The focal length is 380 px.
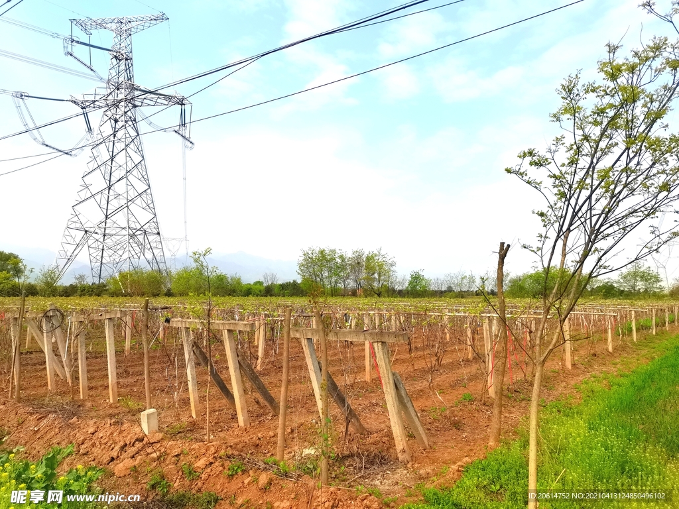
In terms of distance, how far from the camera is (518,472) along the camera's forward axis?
4.57 meters

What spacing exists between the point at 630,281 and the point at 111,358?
57.4m

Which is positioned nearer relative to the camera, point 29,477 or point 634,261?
point 634,261

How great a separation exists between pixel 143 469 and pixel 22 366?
9.75 metres

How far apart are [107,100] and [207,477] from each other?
1404 inches

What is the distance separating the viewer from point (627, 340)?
1891cm

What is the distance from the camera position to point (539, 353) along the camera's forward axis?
11.7ft

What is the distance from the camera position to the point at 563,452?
5047mm

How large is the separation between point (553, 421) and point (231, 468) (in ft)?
17.3

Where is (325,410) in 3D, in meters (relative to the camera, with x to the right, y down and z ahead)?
(-0.15, 1.62, 3.96)

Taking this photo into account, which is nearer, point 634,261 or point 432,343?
point 634,261

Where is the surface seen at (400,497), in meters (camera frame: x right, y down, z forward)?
(0.66, 2.60, 4.09)

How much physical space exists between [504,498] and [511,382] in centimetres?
510

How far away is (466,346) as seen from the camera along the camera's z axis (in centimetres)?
1473

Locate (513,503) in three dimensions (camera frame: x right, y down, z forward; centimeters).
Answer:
(179, 255, 392)

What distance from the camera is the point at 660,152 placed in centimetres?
346

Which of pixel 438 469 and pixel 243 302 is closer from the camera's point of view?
pixel 438 469

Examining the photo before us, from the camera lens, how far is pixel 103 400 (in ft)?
26.5

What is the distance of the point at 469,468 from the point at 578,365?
1034cm

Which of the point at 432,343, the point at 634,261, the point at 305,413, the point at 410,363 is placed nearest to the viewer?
the point at 634,261

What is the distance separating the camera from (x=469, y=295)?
4141cm

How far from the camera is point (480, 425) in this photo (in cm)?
672

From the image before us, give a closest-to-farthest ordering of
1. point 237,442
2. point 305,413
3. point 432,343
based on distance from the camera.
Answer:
1. point 237,442
2. point 305,413
3. point 432,343
